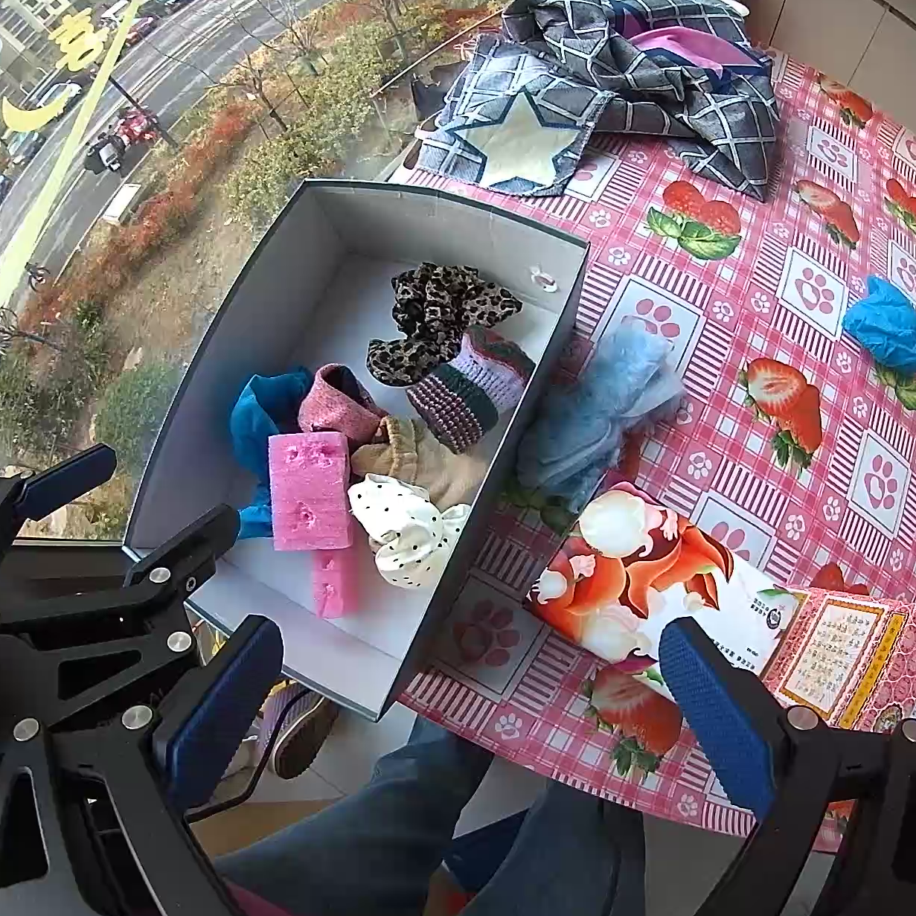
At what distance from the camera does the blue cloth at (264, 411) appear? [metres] Looks like 0.267 metres.
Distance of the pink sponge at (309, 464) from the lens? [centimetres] Close to 25.5 centimetres.
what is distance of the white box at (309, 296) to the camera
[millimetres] Estimated at 327 millimetres.
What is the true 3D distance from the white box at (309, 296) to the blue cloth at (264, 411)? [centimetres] approx 12.0 centimetres
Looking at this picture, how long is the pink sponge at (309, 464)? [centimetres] close to 6.8 centimetres
